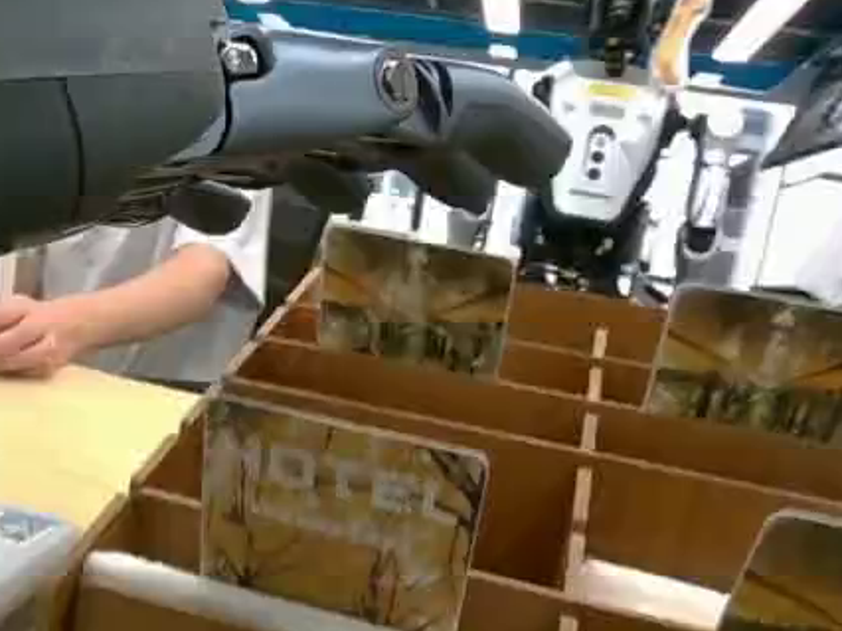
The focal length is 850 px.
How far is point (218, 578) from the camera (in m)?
0.151
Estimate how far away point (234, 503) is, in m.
0.143
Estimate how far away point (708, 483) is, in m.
0.175
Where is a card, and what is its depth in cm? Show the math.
Position in the image: (338, 499)
Edge pixels: (202, 487), (471, 548)
Apparent size = √((471 − 202)² + (548 − 487)²) = 276 px
Actual size ≈ 4.6 cm
Distance = focal length × actual size ÷ apparent size = 850 × 4.6 ÷ 276 = 14.2 cm
